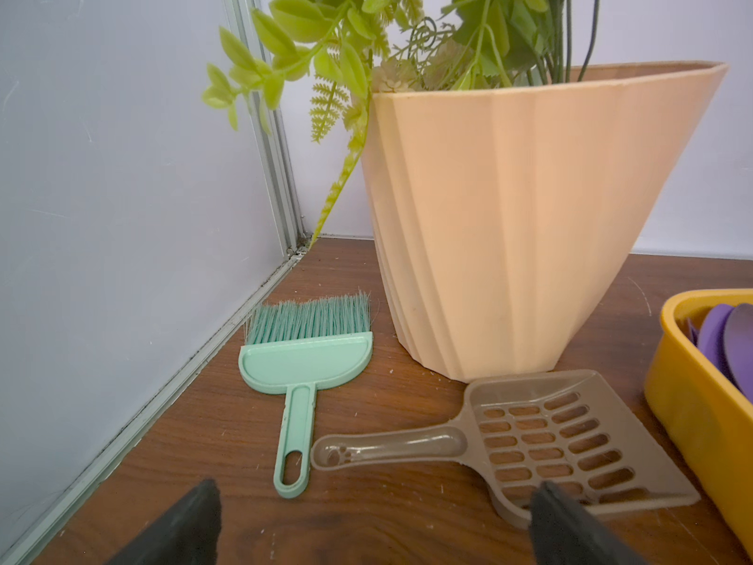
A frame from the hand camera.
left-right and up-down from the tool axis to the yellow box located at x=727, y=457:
Right: 17.7 centimetres, down: 5.0 centimetres
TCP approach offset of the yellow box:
4.3 centimetres
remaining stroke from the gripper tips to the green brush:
17.7 centimetres
